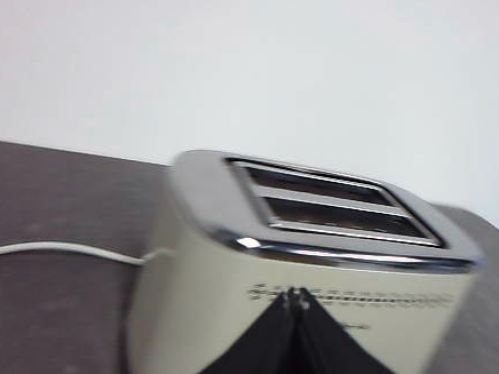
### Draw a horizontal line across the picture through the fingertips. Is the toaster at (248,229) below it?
no

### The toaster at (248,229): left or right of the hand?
left

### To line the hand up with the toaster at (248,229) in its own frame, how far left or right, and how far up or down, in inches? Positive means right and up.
[-1.1, -2.3]

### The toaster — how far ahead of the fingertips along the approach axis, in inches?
7.1

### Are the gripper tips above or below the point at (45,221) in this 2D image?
below

